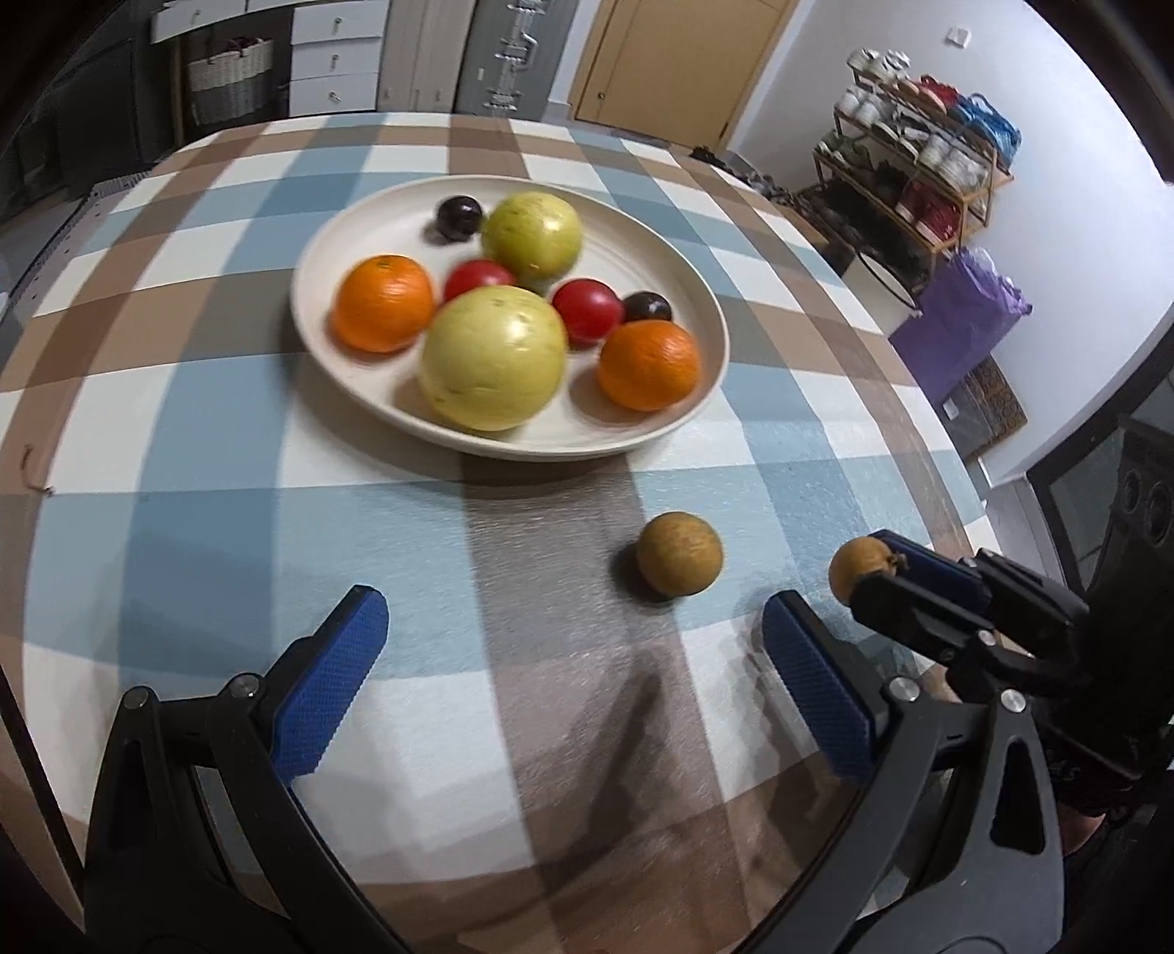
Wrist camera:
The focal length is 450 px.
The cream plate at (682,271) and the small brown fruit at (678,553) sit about 16 cm from each other.
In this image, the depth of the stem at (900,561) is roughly 13 cm.
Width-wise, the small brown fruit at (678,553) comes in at 3 cm.
